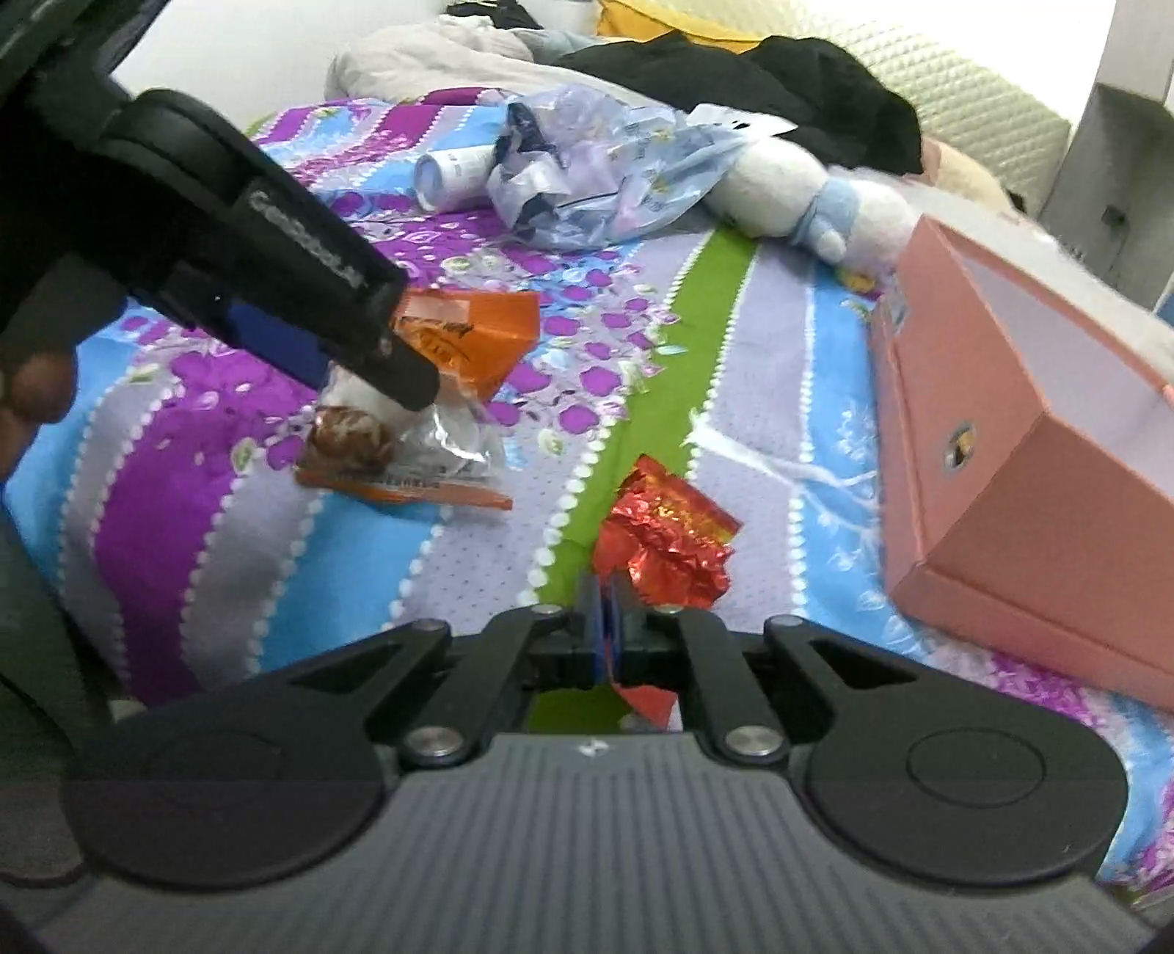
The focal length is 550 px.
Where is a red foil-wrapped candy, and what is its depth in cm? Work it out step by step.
Location: (665, 540)
Endpoints: (611, 507), (729, 580)
Apparent size = sqrt((729 - 611)^2 + (580 - 507)^2) = 139 px
True size: about 5.0 cm
Depth = focal length * true size / apparent size = 550 * 5.0 / 139 = 19.8 cm
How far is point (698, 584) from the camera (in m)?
0.177
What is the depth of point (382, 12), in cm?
112.4
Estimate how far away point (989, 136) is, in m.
1.280
